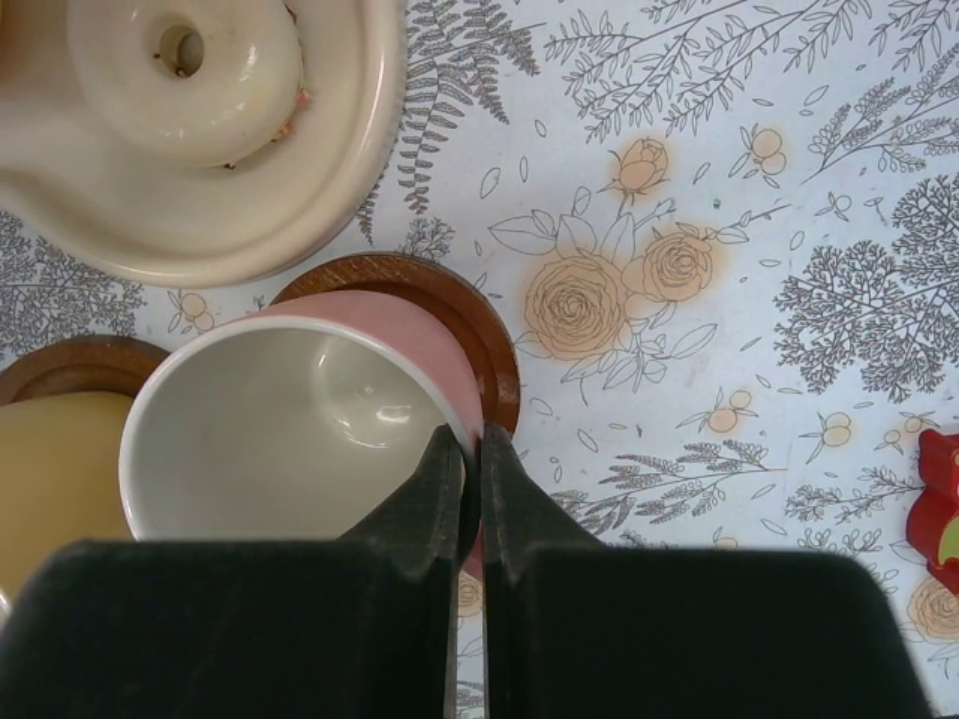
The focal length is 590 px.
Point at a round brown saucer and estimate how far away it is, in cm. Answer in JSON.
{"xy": [424, 283], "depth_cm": 22.0}
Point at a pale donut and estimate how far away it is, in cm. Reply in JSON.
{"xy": [207, 119], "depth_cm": 18.5}
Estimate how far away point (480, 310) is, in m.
0.22
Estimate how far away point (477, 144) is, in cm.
21.4
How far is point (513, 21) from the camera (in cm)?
20.2
